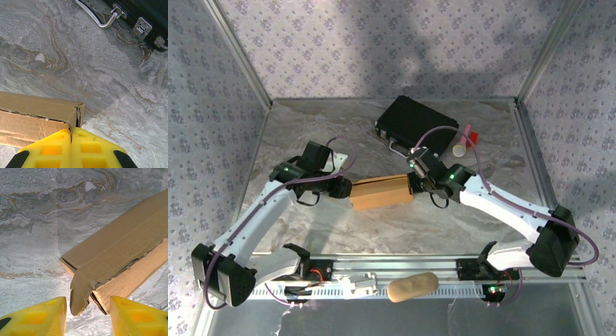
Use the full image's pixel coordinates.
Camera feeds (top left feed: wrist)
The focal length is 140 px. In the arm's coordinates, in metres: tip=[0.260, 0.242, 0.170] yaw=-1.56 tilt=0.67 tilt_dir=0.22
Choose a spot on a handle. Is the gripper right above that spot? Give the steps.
Handle: at (97, 19)
Going straight down, the gripper lands at: (84, 121)
Gap right in the image: about 0.032 m
Gap up in the image: about 0.190 m
Image right, in the arm's axes = (cos(yaw), sin(yaw)) = (cos(-1.56), sin(-1.56)) = (0.011, -1.000)
Image up, in the arm's axes = (-sin(yaw), cos(yaw)) = (1.000, 0.011)
Move = gap right * image right + gap up * image up = 0.032 * (0.011, -1.000) + 0.190 * (1.000, 0.011) = (0.190, -0.030) m
Goal = tip + move = (0.260, 0.242) + (0.190, -0.030) = (0.450, 0.212) m
Distance to move = sqrt(0.190^2 + (-0.030)^2) = 0.192 m
Lined up (within 0.02 m)? 0.192 >= 0.02, so no
